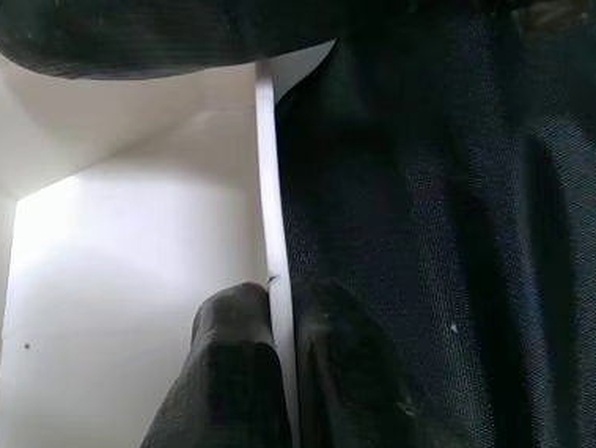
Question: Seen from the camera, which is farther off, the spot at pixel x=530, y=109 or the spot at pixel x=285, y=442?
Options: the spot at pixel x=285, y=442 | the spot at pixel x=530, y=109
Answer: the spot at pixel x=530, y=109

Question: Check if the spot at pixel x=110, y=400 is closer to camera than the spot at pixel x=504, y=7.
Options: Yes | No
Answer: No

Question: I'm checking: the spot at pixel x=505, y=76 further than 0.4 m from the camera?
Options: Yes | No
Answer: No

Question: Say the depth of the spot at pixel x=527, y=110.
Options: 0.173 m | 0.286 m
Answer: 0.173 m

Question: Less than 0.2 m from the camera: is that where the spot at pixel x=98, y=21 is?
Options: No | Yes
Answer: Yes

